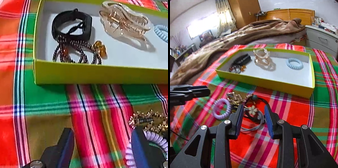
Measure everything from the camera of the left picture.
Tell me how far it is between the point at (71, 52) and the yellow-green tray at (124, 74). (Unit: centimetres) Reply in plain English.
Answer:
Going straight from the point at (71, 52) to the yellow-green tray at (124, 74) covers 7 cm.
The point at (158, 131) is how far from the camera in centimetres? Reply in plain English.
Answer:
The z-distance from the camera to the point at (158, 131) is 16 cm.
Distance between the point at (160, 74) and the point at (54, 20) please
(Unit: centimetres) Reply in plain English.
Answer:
The estimated distance from the point at (54, 20) to the point at (160, 74) is 15 cm.
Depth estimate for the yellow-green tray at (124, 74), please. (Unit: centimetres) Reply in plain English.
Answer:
The depth of the yellow-green tray at (124, 74) is 18 cm.
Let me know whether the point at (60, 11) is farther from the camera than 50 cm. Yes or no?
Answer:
No
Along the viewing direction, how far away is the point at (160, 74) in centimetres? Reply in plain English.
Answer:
Measured from the camera, the point at (160, 74) is 19 cm away.
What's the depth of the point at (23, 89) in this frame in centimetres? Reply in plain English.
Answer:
By my estimate, the point at (23, 89) is 17 cm from the camera.
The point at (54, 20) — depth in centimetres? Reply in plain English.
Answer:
From where the picture was taken, the point at (54, 20) is about 22 cm away.
